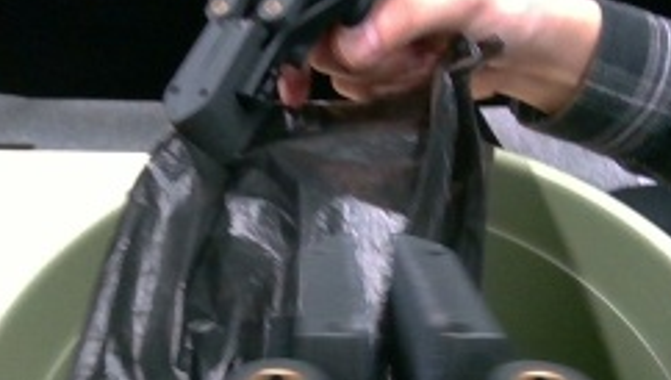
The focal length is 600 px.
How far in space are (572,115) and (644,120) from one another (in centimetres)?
3.5

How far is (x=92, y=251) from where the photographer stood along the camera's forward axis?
0.202 meters

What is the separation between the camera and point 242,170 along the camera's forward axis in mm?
180

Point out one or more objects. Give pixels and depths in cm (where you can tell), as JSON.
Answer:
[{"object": "green bin", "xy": [619, 298], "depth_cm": 20.0}, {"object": "black bag", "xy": [203, 273]}]

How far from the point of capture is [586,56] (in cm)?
29.3

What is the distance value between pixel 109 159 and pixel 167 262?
435 millimetres

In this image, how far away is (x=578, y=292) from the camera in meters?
0.216

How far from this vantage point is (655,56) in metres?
0.298

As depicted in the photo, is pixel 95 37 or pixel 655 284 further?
pixel 95 37

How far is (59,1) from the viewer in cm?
133.8

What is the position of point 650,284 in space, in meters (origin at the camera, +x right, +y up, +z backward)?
(0.097, -0.029, -0.186)

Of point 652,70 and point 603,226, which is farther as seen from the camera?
point 652,70

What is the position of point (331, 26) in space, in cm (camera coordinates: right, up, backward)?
(-0.2, 5.5, -20.9)

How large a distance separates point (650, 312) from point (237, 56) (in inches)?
5.92

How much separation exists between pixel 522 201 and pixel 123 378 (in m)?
0.150

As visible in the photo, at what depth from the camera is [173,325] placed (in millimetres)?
159

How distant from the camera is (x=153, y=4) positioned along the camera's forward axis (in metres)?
1.325

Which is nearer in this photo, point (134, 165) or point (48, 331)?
point (48, 331)
